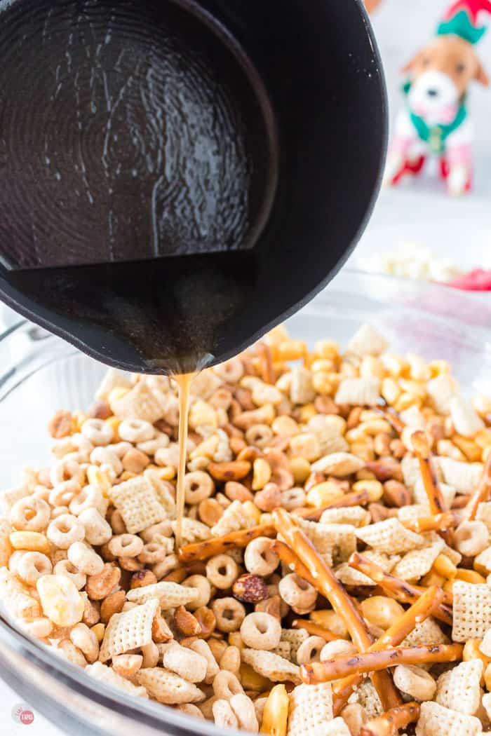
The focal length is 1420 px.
Before I do anything, I need to know how wide the pretzel stick at pixel (333, 597) is.
-> 0.7cm
What is the Euclidean distance between the pretzel stick at pixel (333, 597) and the pouring syrup stream at pixel (182, 444)?
(A) 11.7cm
(B) 8.0cm
-> B
What does the pouring syrup stream at pixel (182, 444) measure lengthwise?
(A) 26.7cm
(B) 13.1cm
(C) 6.4cm
(D) 3.2cm
-> C
